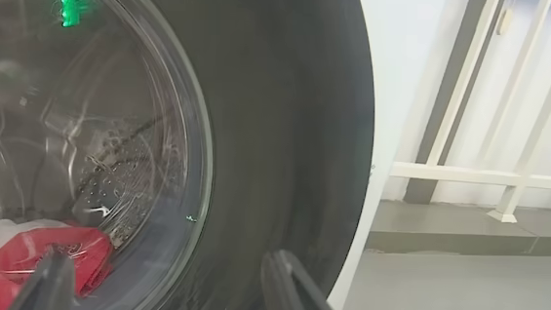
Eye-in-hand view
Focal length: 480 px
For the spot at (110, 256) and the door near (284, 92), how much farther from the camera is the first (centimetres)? 9.3 centimetres
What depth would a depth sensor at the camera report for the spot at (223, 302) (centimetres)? 31.9 centimetres
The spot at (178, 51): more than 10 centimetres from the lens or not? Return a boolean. true
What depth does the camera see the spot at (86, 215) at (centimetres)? 37.8 centimetres
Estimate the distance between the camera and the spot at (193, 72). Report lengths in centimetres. 28.3 centimetres
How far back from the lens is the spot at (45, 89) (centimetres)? 33.4 centimetres
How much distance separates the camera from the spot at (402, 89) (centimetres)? 36.7 centimetres
